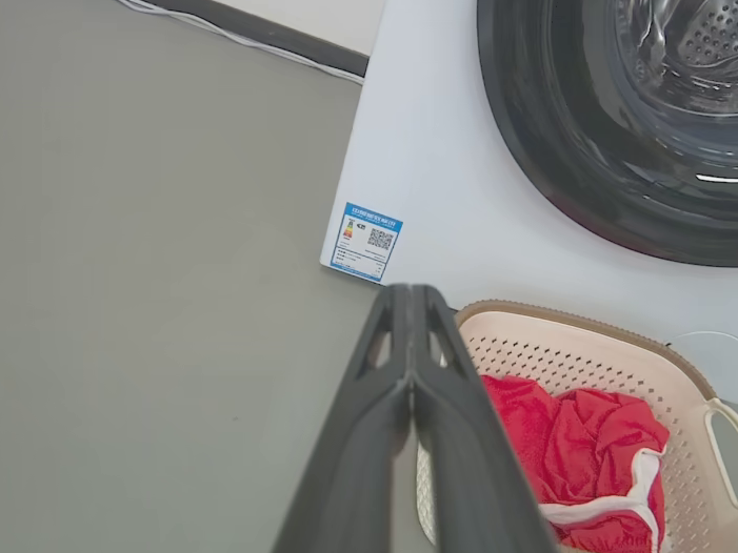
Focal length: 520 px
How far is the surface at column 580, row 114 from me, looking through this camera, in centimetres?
The depth is 40.9 centimetres.

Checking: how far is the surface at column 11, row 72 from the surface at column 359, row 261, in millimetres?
It comes to 639 millimetres.

